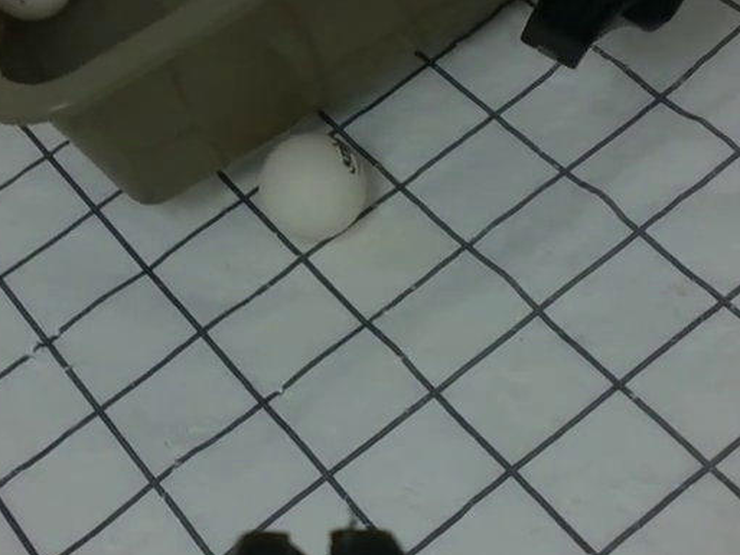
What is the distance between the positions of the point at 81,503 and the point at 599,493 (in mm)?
176

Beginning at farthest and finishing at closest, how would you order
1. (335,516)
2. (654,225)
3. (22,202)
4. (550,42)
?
1. (22,202)
2. (654,225)
3. (335,516)
4. (550,42)

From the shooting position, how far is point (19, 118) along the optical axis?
406 millimetres

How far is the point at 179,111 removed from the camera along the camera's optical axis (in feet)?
1.431

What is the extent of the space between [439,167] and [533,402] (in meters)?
0.107

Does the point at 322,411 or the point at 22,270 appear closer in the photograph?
the point at 322,411

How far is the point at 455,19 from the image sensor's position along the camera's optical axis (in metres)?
0.488

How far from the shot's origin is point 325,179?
474 millimetres

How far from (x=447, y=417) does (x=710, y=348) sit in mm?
90

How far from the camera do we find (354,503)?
0.433 m

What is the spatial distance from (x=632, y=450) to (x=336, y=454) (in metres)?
0.097

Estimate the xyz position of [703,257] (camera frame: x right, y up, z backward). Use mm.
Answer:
(115, 7, -462)

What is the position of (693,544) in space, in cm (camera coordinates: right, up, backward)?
(10.0, -8.3, -41.0)

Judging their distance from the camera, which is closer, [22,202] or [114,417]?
[114,417]

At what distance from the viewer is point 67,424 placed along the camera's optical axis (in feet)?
1.530

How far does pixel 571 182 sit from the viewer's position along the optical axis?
19.20 inches

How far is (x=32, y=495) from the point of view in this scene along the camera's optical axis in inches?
17.83

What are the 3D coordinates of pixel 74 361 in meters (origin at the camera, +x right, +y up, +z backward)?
(-0.111, -0.031, -0.480)

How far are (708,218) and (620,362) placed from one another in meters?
0.066

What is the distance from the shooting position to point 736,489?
0.418 meters

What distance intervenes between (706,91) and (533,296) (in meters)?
0.108

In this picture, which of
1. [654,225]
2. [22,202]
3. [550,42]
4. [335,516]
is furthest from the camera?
[22,202]

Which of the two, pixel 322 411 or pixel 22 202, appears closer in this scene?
pixel 322 411
